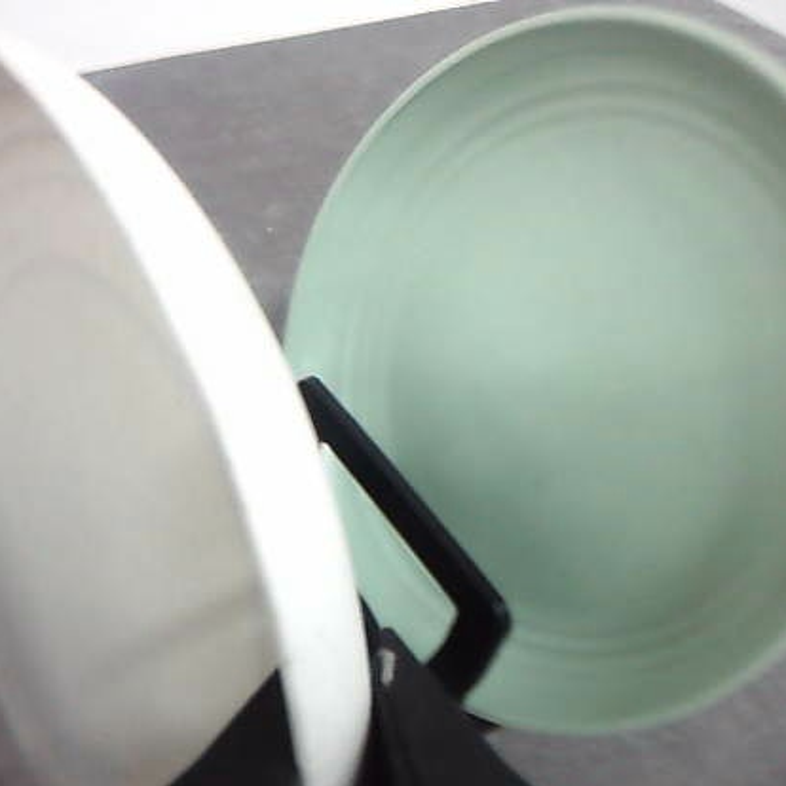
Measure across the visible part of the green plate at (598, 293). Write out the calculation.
Physical size ~ 18.3 cm
Edge pixels: (468, 48), (776, 654)
Apparent size = sqrt((776 - 468)**2 + (654 - 48)**2) = 680 px
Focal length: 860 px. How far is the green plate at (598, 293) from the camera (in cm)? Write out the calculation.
Depth = focal length * physical size / apparent size = 860 * 18.3 / 680 = 23.1 cm
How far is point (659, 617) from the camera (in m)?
0.239
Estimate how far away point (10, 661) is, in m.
0.212
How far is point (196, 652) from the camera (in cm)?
14.8
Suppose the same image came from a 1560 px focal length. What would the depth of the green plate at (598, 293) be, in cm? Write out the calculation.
Depth = focal length * physical size / apparent size = 1560 * 18.3 / 680 = 42.0 cm
